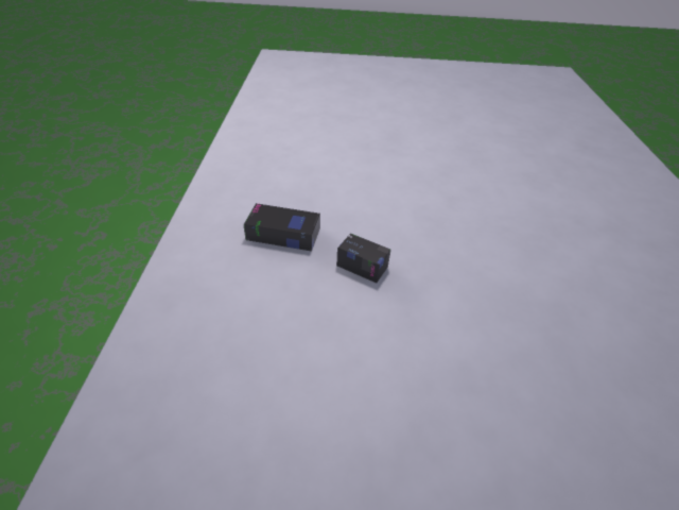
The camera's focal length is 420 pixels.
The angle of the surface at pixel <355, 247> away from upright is 90 deg.
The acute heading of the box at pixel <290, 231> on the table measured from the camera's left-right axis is 11 deg.
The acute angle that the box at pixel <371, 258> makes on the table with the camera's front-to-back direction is 62 deg.
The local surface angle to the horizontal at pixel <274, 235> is 89 deg.
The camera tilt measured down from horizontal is 44 deg.
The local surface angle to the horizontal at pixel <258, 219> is 0 deg.
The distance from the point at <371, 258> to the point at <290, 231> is 12.3 centimetres.
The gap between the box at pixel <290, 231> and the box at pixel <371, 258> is 4.4 centimetres.
